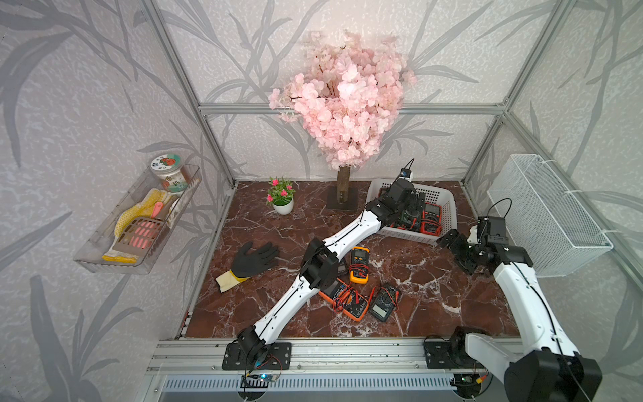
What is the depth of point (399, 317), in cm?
82.7
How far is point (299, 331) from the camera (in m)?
0.803
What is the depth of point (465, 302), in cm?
86.0
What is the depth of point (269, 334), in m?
0.647
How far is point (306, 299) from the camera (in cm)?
67.9
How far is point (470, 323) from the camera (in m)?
0.816
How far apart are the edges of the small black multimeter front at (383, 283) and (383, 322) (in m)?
0.119
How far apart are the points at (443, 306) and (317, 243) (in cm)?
52.3
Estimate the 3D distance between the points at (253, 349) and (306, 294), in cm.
19.4
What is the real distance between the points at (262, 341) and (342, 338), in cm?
27.1
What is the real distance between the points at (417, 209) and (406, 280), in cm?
26.8
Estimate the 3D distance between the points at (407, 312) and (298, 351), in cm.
37.7
